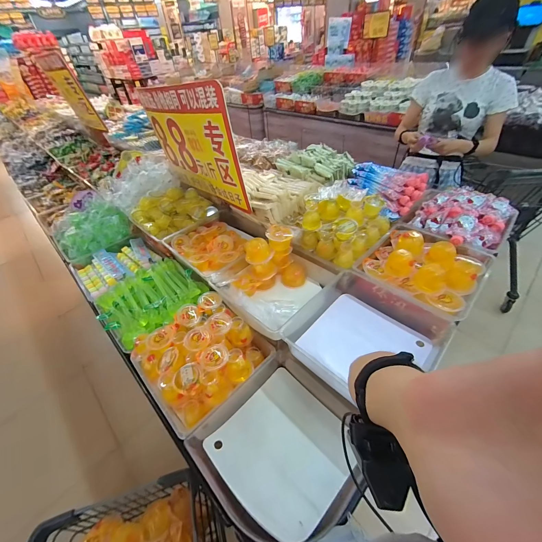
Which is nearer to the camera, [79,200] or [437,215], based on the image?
[437,215]

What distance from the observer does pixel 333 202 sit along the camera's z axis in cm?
82.2

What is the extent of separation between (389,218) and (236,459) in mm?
862

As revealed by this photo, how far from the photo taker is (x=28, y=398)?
5.563 ft

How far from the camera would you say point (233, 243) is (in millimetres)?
919

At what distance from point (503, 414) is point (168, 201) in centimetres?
118.6

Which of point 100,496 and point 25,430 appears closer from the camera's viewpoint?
point 100,496

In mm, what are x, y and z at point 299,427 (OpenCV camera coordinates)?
(71, 383, 627)

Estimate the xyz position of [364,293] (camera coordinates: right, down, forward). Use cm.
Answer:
(29.2, 6.9, 80.3)

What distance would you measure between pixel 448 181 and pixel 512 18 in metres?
0.605

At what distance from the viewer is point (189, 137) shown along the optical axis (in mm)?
872

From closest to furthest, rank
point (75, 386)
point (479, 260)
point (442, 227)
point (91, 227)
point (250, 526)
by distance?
1. point (250, 526)
2. point (479, 260)
3. point (442, 227)
4. point (91, 227)
5. point (75, 386)

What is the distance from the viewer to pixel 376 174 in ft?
3.237

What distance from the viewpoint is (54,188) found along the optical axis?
161.3cm

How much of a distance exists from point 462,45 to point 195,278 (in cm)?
142.1

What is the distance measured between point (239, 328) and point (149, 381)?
267 millimetres

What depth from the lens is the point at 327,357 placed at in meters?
0.695

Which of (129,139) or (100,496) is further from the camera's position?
(129,139)

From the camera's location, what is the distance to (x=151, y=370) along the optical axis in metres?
0.659

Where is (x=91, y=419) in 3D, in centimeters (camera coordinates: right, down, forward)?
(-97.7, 80.7, 139.4)

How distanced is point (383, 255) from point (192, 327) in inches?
24.49

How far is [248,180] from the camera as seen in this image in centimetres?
95.5

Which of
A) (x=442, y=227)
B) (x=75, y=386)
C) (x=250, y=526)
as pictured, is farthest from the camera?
(x=75, y=386)
